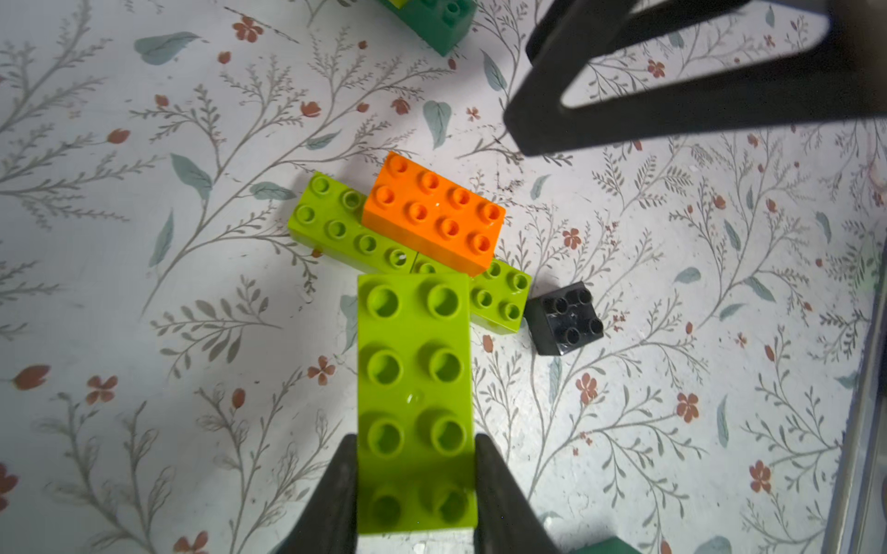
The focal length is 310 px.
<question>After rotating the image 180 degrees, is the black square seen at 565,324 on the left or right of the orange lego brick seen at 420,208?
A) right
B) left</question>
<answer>B)</answer>
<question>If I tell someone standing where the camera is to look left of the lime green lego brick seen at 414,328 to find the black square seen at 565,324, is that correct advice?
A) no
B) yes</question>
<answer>A)</answer>
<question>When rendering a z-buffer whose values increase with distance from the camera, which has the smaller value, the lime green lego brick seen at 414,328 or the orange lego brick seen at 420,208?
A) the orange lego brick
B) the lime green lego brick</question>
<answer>B)</answer>
